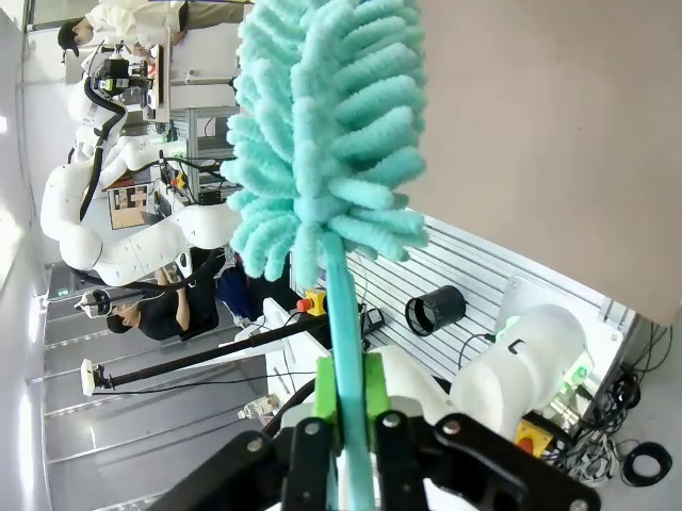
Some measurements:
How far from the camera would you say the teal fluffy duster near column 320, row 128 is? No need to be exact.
12 cm

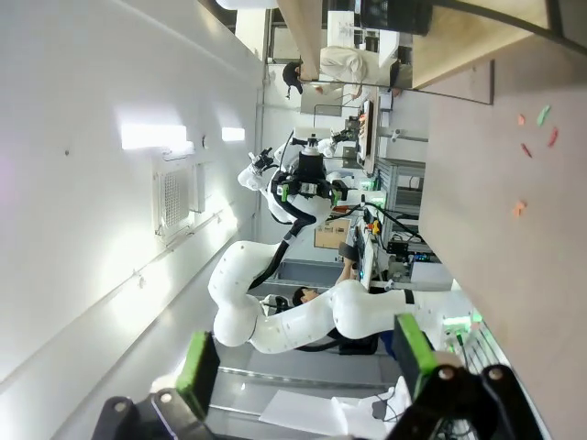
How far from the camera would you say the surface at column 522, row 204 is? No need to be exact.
42 cm

